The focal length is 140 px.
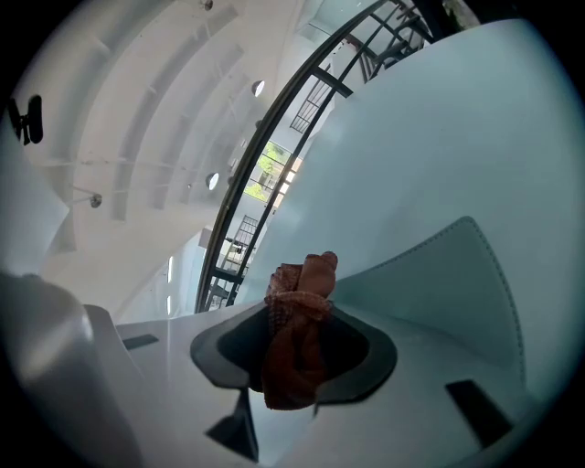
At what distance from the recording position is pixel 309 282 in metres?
0.10

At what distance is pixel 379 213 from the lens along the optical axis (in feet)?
0.42

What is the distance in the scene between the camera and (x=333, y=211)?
211mm

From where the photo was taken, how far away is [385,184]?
0.435ft

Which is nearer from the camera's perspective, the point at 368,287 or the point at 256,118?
the point at 368,287

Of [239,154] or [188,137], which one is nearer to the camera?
[188,137]

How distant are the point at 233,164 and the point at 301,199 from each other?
728.1 cm

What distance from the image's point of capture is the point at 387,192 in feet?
0.42

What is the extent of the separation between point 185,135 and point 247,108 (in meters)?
3.30

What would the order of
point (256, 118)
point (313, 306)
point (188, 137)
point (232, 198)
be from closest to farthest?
1. point (313, 306)
2. point (232, 198)
3. point (188, 137)
4. point (256, 118)

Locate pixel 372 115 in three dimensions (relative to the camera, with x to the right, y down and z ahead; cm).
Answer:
(15.6, -23.4, 20.4)

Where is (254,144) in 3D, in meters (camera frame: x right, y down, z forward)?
(-0.202, -0.445, 0.620)

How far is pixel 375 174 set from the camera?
0.503 feet

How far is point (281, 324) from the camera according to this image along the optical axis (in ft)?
0.26

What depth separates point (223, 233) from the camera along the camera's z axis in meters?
0.75

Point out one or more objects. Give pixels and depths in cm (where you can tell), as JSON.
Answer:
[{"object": "cloth", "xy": [294, 334], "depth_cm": 7.4}, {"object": "stitched cover", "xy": [439, 283]}]

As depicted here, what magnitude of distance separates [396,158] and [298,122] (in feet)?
25.18

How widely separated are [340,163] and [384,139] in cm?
10.6
